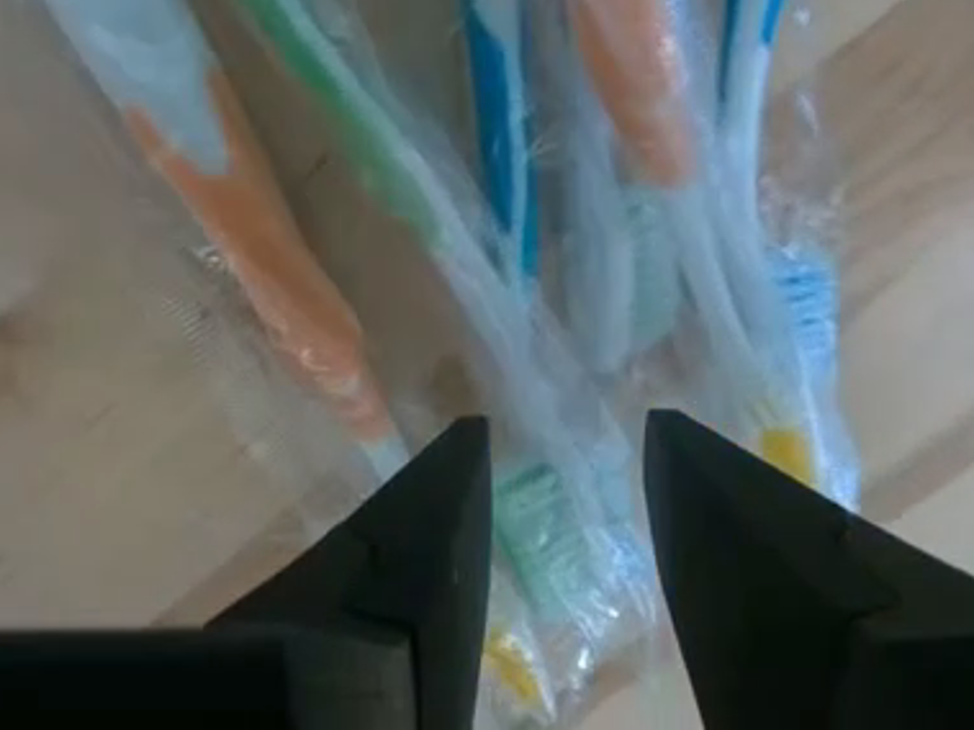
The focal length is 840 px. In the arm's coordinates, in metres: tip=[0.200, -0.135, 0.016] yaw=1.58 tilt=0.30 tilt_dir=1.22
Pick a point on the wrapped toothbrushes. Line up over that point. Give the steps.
Wrapped toothbrushes: at (520, 191)
Where the gripper would land: (526, 345)
Gap right in the picture ~ -0.002 m
Gap up in the picture ~ 0.026 m
Picture right, in the arm's axes = (cos(yaw), sin(yaw)) = (cos(1.58), sin(1.58)) = (-0.009, 1.000)
Picture up, in the arm's axes = (-sin(yaw), cos(yaw)) = (-1.000, -0.009)
Move = gap right * picture right + gap up * picture up = -0.002 * (-0.009, 1.000) + 0.026 * (-1.000, -0.009) = (-0.026, -0.002) m
New position = tip + move = (0.200, -0.135) + (-0.026, -0.002) = (0.174, -0.137) m
Distance to move = sqrt((-0.026)**2 + (-0.002)**2) = 0.026 m
Already lined up (within 0.02 m)? 0.026 >= 0.02, so no
